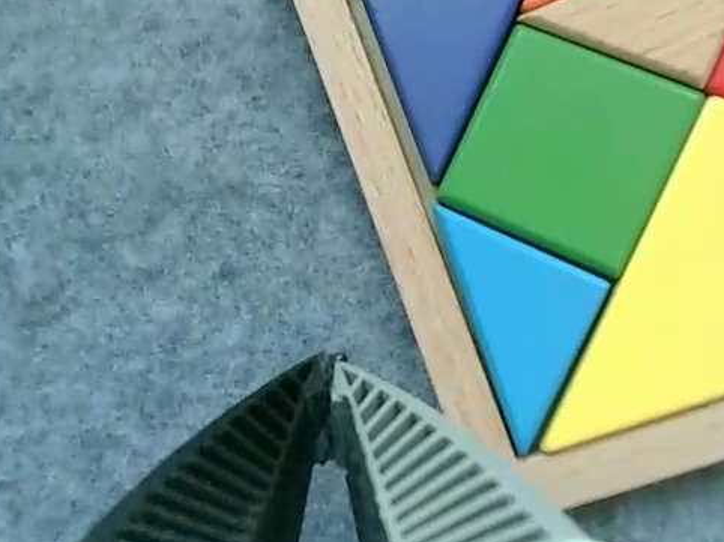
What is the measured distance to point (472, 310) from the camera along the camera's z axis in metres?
0.120

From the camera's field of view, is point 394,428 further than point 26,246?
No

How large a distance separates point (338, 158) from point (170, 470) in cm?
6.8

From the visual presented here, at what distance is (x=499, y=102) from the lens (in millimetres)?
121

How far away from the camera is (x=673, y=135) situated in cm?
11.5

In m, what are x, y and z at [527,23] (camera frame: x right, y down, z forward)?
(0.029, -0.044, 0.121)

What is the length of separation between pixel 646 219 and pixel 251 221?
0.243 ft

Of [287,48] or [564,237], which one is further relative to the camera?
[287,48]

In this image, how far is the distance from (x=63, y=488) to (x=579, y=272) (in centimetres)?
11.1

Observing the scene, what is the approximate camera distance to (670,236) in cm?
11.4

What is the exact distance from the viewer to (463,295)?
0.397 feet

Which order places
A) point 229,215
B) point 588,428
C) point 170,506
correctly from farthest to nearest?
point 229,215 → point 588,428 → point 170,506

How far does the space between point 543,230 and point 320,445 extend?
55 millimetres

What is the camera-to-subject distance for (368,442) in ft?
0.332

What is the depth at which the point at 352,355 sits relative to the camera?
0.434ft

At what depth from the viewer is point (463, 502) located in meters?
0.087

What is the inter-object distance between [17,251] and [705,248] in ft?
0.442

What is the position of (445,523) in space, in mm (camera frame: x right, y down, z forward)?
(10, 31, 84)

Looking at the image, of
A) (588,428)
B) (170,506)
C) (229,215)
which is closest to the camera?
(170,506)

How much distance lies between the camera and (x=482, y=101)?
0.121 m

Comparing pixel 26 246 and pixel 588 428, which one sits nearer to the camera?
pixel 588 428

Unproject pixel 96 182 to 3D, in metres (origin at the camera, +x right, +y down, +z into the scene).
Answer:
(-0.056, -0.019, 0.144)

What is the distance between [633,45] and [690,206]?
29mm
